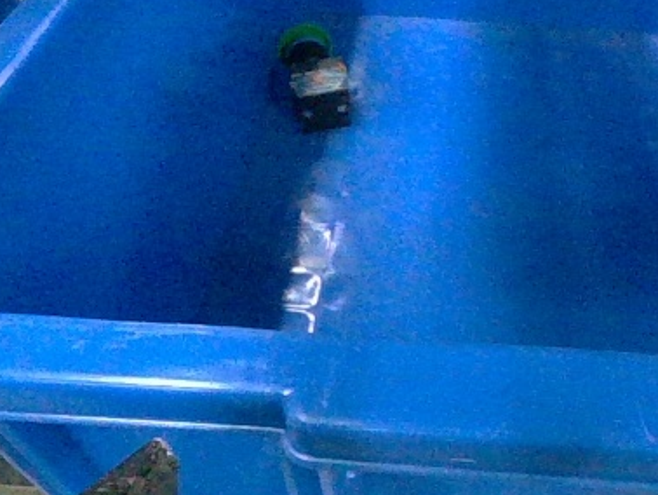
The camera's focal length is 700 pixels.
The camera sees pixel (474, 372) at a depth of 135 millimetres.
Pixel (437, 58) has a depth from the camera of 540 millimetres.
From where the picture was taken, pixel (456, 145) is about 472 millimetres away.
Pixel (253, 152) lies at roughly 464 millimetres from the camera.
